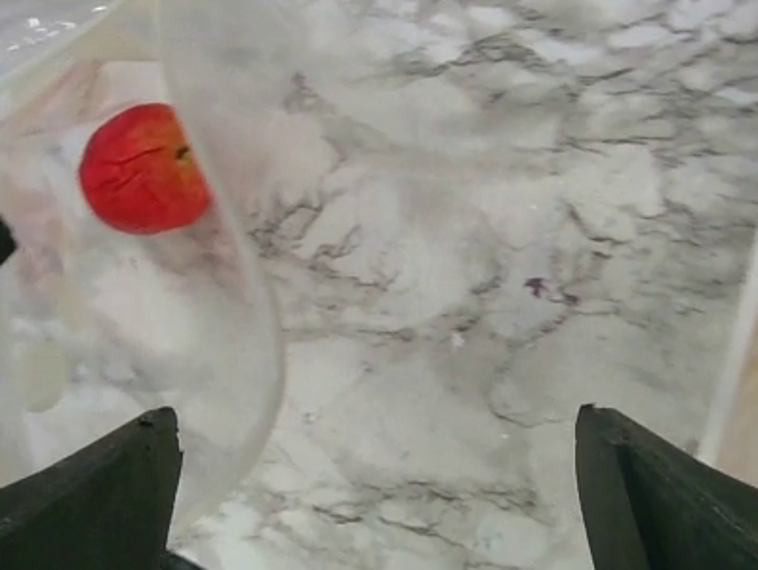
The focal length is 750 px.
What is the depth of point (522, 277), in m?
0.333
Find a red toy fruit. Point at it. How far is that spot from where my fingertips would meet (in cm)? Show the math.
Where the fingertips would meet: pixel (380, 429), depth ≈ 14.9 cm
Red toy fruit: pixel (139, 174), depth ≈ 38.4 cm
Forward = object depth − fingertip depth = 38.4 − 14.9 = 23.5 cm
Right of the fingertips ≈ -13.3 cm
Down from the fingertips ≈ -10.0 cm
Straight-line distance = √(forward² + right² + down²) = √(23.5² + (-13.3)² + (-10.0)²) = 28.8 cm
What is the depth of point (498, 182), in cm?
33.5
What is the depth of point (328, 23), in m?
0.372
